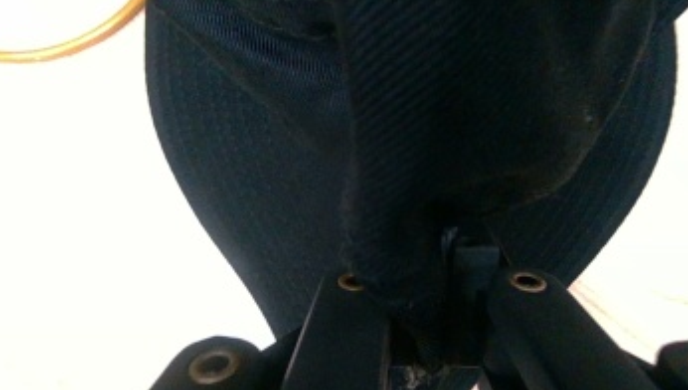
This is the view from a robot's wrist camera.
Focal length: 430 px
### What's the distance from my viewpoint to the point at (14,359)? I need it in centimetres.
21.4

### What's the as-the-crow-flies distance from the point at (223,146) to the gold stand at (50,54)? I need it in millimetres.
111

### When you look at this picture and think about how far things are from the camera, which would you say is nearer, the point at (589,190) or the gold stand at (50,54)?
point at (589,190)

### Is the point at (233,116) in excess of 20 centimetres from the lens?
no

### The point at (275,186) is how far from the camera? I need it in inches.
6.5

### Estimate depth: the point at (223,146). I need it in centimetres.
16.8

